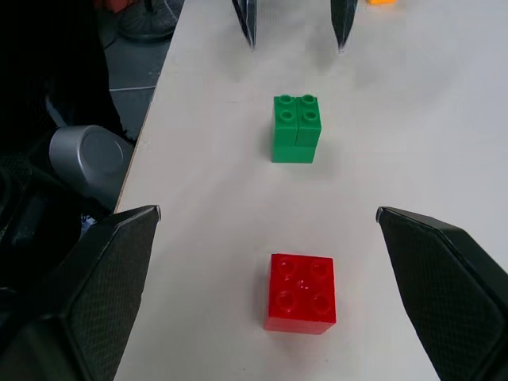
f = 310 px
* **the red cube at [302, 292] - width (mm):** 32
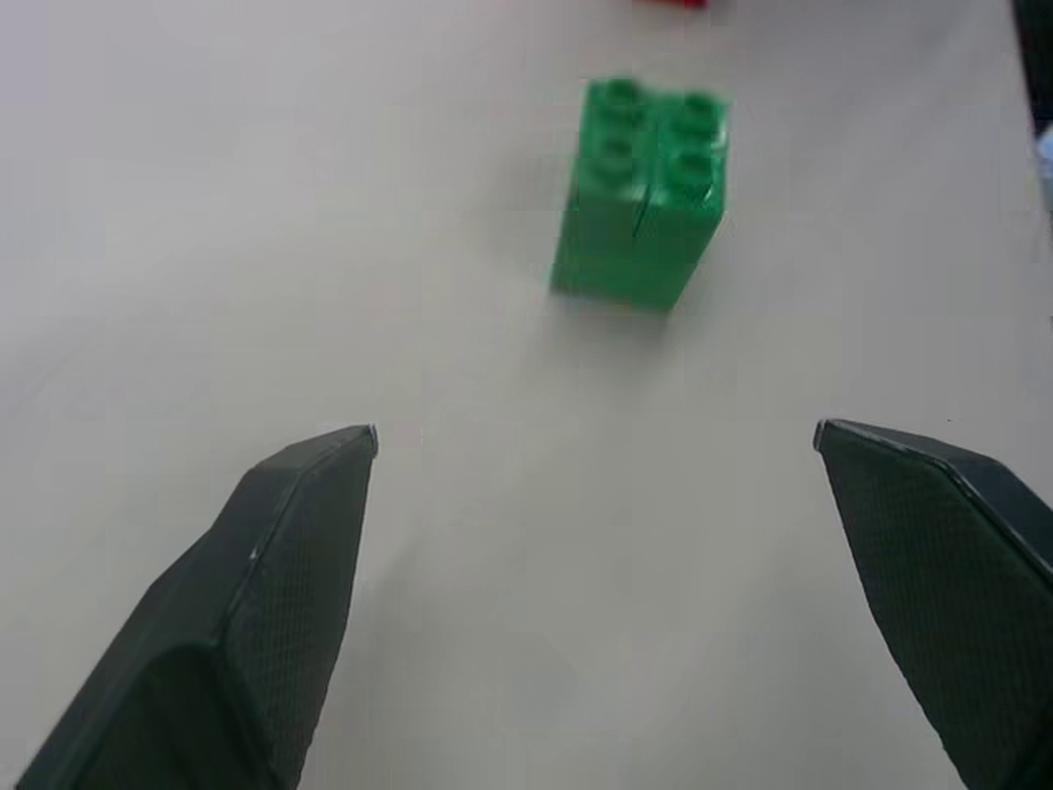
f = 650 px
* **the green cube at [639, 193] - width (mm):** 31
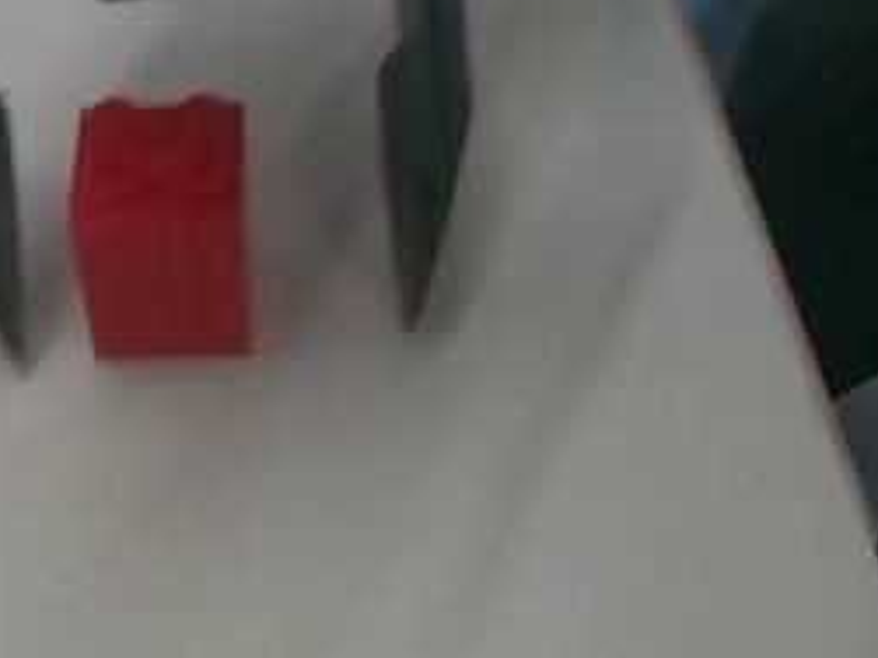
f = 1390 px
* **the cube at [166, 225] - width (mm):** 30
